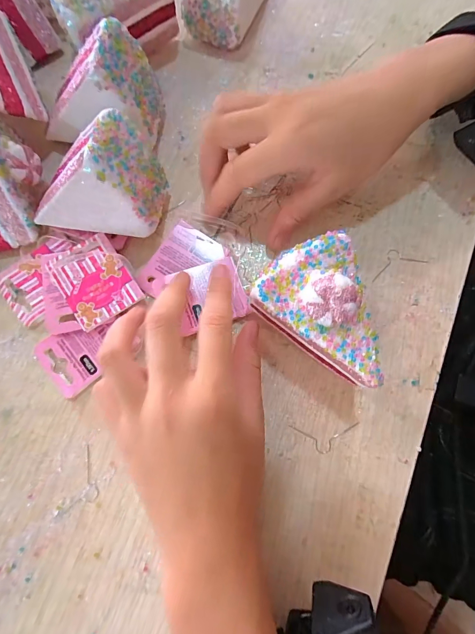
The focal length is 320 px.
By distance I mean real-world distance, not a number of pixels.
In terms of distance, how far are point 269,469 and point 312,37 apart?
1.175 feet

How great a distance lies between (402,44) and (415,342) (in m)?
0.271

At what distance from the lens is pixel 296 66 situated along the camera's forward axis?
0.275 m

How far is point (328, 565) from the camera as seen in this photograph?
186mm

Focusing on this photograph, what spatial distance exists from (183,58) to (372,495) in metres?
0.373

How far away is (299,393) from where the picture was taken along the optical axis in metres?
0.210

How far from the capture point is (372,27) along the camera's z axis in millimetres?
286

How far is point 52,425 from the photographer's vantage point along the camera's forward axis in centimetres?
20.6

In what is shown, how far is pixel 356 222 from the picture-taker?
0.240 m

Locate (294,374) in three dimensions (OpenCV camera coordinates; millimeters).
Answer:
(38, 39, 213)

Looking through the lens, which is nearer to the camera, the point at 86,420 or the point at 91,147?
the point at 91,147

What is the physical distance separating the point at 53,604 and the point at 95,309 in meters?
0.175

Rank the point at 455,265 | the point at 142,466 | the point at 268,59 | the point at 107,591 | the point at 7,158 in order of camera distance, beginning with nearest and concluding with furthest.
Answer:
the point at 142,466, the point at 107,591, the point at 7,158, the point at 455,265, the point at 268,59

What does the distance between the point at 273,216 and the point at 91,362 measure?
16.8 cm

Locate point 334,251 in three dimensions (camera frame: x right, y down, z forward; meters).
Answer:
(0.055, -0.037, 0.178)

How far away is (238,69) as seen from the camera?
273 millimetres

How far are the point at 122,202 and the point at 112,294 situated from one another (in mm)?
61

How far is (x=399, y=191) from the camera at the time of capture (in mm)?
247

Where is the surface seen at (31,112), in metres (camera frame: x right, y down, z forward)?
(-0.151, -0.150, 0.231)

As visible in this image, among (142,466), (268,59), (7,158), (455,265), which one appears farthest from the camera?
(268,59)

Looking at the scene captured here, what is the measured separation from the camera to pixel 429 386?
21.0 cm

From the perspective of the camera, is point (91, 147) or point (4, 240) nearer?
point (91, 147)

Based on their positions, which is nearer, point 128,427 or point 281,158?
point 128,427
